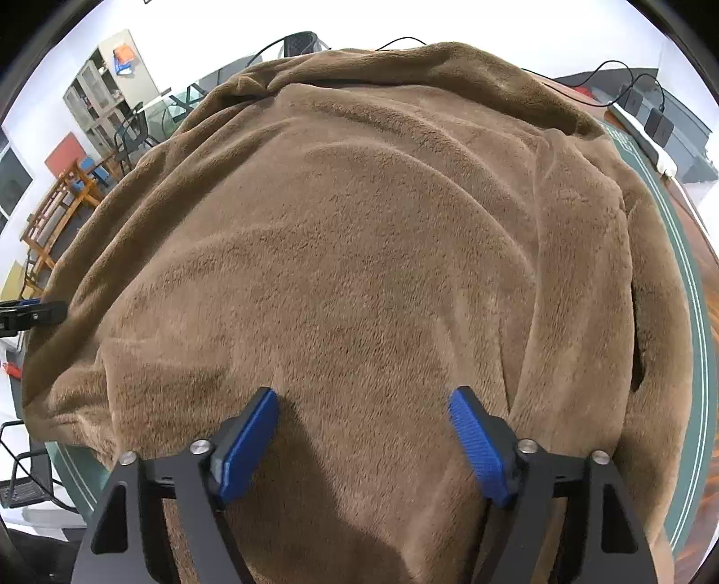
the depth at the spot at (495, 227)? 15 centimetres
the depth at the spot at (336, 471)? 11 centimetres
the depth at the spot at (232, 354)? 13 centimetres
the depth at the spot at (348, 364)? 13 centimetres
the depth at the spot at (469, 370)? 12 centimetres
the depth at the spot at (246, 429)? 8 centimetres
